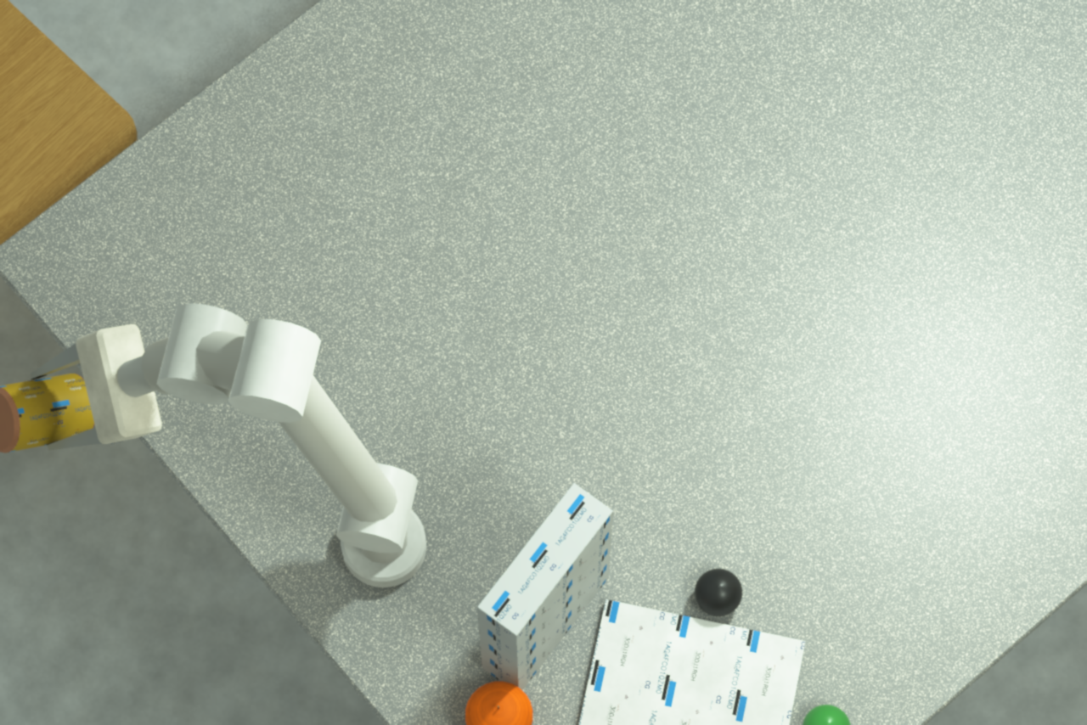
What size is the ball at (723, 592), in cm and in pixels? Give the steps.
Physical size ≈ 5.5 cm
Endpoints: (695, 592), (742, 592)
Size in the image = 742 - 695 = 47 px
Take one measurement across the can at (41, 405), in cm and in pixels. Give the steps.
Physical size ≈ 7.1 cm
Endpoints: (37, 380), (48, 443)
Size in the image = √((48 - 37)² + (443 - 380)²) = 64 px
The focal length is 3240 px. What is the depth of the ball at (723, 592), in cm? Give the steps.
Distance = focal length · physical size / size in the image = 3240 · 5.5 / 47 = 379.1 cm
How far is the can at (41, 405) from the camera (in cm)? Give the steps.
Distance = focal length · physical size / size in the image = 3240 · 7.1 / 64 = 359.4 cm
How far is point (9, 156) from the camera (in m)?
4.530
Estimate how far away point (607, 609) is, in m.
3.811
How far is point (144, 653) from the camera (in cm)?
477.2
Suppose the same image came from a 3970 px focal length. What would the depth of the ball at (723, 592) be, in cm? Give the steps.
Distance = focal length · physical size / size in the image = 3970 · 5.5 / 47 = 464.6 cm
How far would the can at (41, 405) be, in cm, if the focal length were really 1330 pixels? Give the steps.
Distance = focal length · physical size / size in the image = 1330 · 7.1 / 64 = 147.5 cm
